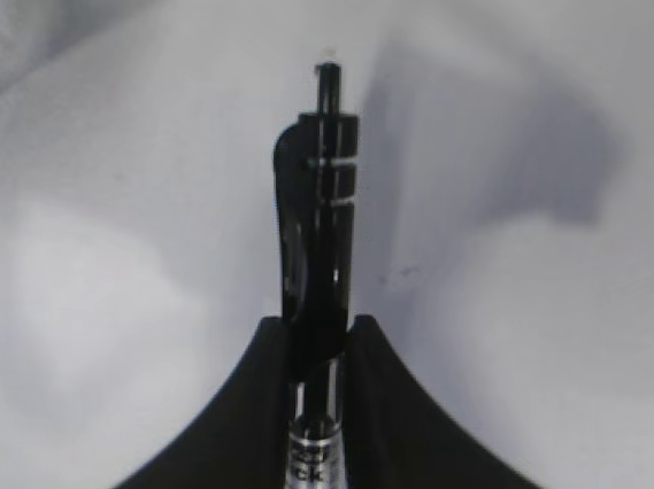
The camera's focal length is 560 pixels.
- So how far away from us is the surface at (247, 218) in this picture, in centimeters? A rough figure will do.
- Around 14 cm
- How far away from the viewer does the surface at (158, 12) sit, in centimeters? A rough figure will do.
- Around 13 cm
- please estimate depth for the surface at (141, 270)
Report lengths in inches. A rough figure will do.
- Around 6 in
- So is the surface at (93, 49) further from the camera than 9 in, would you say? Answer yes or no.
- No
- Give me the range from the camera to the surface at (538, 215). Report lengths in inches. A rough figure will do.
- Around 5 in
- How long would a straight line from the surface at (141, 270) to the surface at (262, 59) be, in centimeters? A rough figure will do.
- Around 6 cm
